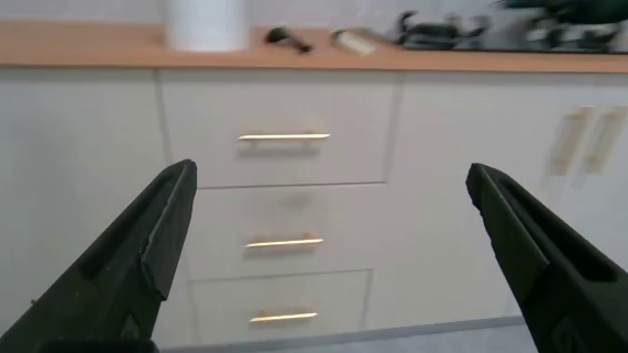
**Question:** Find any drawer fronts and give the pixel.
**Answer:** 283,138

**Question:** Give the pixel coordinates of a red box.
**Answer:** not in the image

